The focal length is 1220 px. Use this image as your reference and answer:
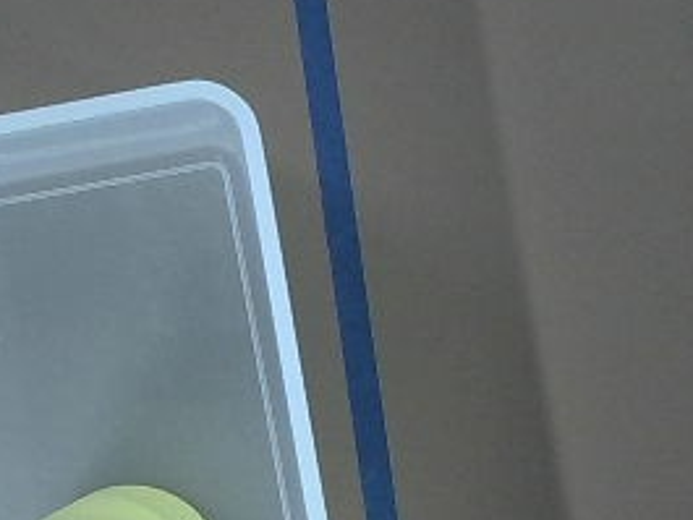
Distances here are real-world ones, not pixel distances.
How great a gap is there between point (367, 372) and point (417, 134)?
0.247 ft

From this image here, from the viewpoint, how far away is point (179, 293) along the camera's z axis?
37.6 cm

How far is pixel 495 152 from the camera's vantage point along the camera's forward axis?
0.377 metres

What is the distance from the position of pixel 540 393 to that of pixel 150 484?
0.123 meters

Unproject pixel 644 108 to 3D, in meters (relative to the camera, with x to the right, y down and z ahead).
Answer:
(0.093, -0.047, 0.377)

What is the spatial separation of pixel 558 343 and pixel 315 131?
3.94 inches

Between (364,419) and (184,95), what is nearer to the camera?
(184,95)

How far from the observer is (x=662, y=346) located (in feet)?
1.252

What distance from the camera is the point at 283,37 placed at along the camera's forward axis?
1.224ft

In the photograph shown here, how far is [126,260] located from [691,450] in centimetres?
18.4

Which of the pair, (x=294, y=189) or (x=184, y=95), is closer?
(x=184, y=95)

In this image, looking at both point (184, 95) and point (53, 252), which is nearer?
point (184, 95)

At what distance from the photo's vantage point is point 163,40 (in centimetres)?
37.2

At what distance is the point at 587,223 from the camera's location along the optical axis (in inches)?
14.91

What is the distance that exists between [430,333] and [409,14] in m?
0.099

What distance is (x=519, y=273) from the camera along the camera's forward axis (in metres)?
0.379

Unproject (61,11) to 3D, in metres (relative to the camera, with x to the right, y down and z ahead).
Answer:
(-0.088, -0.077, 0.371)

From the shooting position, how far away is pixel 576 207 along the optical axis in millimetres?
378

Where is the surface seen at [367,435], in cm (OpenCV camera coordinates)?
(0.6, 5.4, 38.1)

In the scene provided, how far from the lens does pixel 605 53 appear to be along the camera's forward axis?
37.6 centimetres

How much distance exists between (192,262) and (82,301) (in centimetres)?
3.6
